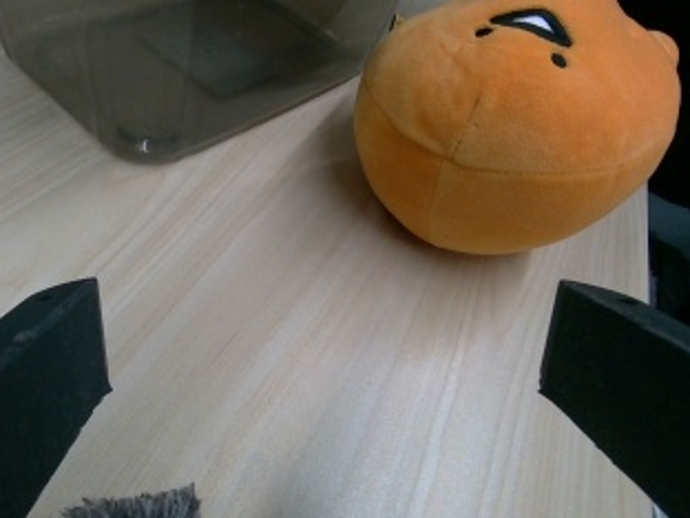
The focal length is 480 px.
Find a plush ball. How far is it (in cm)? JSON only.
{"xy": [516, 109], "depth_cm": 15.7}
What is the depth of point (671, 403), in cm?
6.7
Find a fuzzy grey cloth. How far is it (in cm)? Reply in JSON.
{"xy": [164, 512], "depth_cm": 12.6}
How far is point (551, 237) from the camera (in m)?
0.19
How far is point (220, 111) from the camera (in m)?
0.23
